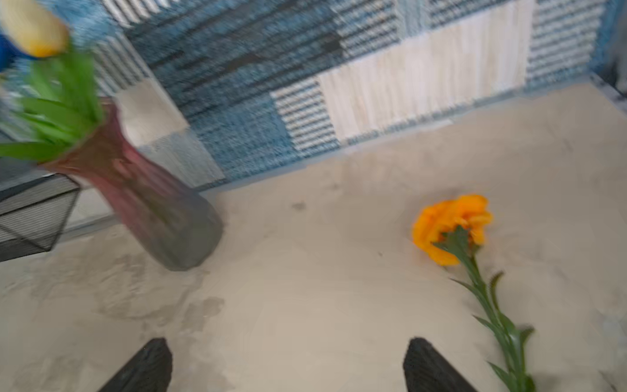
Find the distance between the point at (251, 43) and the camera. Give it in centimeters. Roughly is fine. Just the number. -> 37
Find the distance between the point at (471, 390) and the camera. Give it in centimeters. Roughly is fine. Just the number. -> 8
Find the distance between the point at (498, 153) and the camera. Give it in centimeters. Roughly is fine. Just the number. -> 37
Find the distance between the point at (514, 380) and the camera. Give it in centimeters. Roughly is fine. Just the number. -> 24
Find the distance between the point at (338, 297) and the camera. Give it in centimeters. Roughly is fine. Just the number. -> 33
